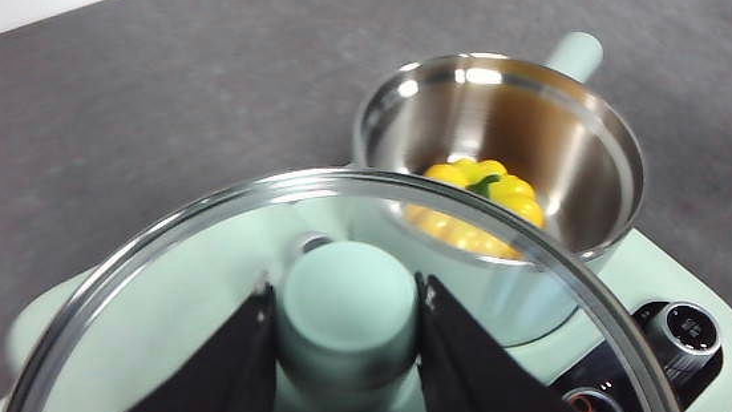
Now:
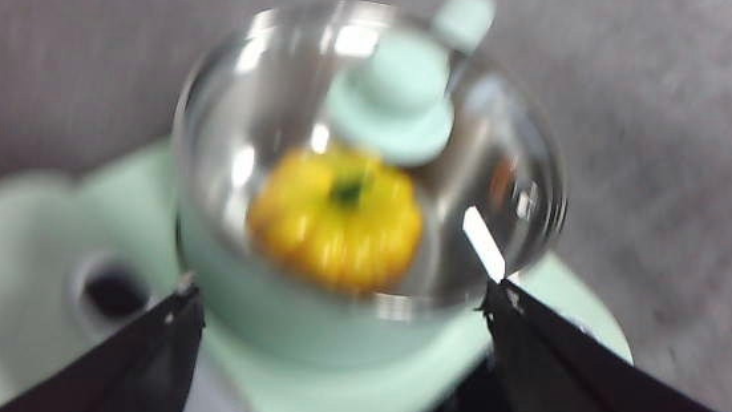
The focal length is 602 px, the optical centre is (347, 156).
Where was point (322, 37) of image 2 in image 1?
[457, 81]
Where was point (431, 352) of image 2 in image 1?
[555, 328]
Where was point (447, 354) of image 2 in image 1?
[569, 331]
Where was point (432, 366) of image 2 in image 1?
[557, 338]
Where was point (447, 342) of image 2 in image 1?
[569, 321]
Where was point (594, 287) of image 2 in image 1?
[718, 297]
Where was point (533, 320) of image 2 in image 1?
on the gripper
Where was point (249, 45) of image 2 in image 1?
[403, 88]
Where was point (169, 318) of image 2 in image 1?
on the gripper
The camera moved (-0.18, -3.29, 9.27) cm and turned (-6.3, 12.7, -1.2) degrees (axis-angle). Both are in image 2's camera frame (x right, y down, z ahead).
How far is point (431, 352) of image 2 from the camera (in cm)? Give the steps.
In image 1: (555, 328)
Lens distortion: small
With the camera's turn undone = (555, 328) rotated by (6.3, -12.7, 1.2) degrees = (408, 254)
Disparity in y = 254 - 352 = -98 px
Pixels from centre = 254 - 156 = 98 px
Depth = (focal length * move down - pixels from centre * move ahead) / disparity = (602 * (-3.29) - 98 * 9.27) / (-98) = (-1980.58 - 908.46) / (-98) = -2889.04 / (-98) = 29.5 cm
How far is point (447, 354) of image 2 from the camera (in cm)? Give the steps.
In image 1: (569, 331)
Lens distortion: small
With the camera's turn undone = (569, 331) rotated by (6.3, -12.7, 1.2) degrees = (420, 257)
Disparity in y = 257 - 354 = -97 px
Pixels from centre = 257 - 156 = 101 px
Depth = (focal length * move down - pixels from centre * move ahead) / disparity = (602 * (-3.29) - 101 * 9.27) / (-97) = (-1980.58 - 936.27) / (-97) = -2916.85 / (-97) = 30.1 cm
